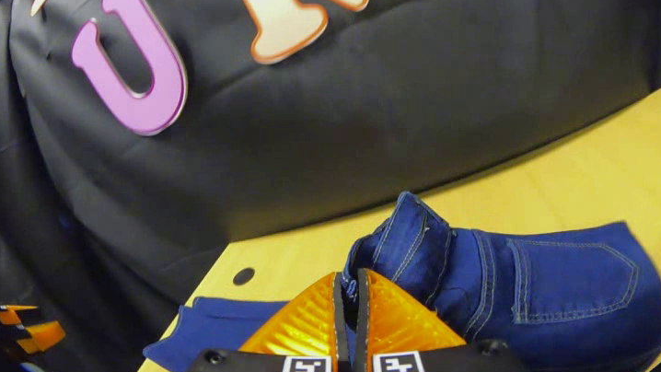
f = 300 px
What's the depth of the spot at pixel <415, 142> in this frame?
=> 16.0in
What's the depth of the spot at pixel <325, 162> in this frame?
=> 17.7in
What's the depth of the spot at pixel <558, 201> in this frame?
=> 11.8in
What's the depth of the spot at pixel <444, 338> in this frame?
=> 3.3in
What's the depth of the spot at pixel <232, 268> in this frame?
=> 23.2in
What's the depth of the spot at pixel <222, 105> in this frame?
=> 16.1in
